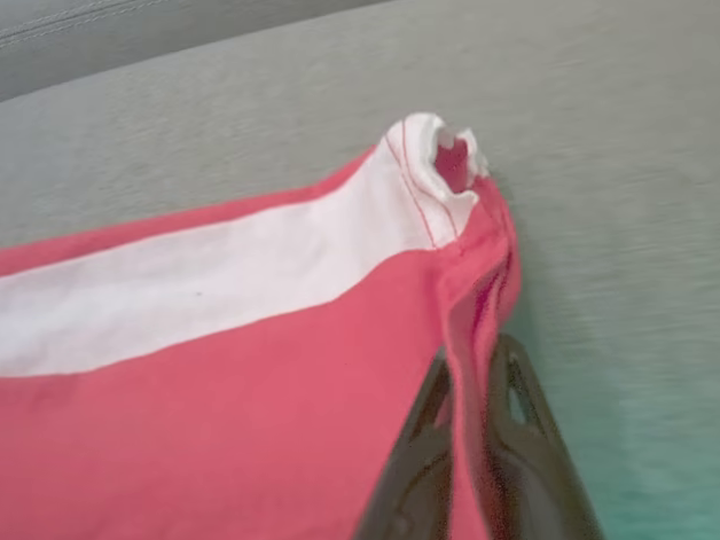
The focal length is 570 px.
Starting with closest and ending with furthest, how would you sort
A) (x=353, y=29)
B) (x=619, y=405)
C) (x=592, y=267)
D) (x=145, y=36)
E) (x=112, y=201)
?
(x=619, y=405) < (x=592, y=267) < (x=112, y=201) < (x=353, y=29) < (x=145, y=36)

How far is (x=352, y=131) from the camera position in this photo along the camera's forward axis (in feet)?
0.651

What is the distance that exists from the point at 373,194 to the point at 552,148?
0.056 meters

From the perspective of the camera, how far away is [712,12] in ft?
0.603

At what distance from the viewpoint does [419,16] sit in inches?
9.21

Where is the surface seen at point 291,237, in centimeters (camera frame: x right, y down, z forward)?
(-1.9, -0.9, 17.0)

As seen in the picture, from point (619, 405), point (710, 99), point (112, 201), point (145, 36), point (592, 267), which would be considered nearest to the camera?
point (619, 405)

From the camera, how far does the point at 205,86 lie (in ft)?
0.813

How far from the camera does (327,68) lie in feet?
0.751

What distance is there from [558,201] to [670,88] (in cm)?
5.9

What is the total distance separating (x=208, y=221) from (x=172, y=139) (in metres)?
0.059

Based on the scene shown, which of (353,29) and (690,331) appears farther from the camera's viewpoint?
(353,29)

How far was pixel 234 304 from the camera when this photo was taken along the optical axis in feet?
0.547

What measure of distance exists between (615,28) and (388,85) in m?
0.084

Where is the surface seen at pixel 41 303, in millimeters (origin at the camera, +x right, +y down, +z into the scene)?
(-96, 11, 192)

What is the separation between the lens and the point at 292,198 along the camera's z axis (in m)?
0.179

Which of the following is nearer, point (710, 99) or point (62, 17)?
point (710, 99)

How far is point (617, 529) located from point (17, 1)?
1.641ft

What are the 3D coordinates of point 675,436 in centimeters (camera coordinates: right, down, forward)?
(6.6, 3.5, 10.7)

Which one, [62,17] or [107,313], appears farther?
[62,17]

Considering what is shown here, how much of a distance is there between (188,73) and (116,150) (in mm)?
49

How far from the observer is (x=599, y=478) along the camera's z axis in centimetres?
10.8

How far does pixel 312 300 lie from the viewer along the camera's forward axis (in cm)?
15.5
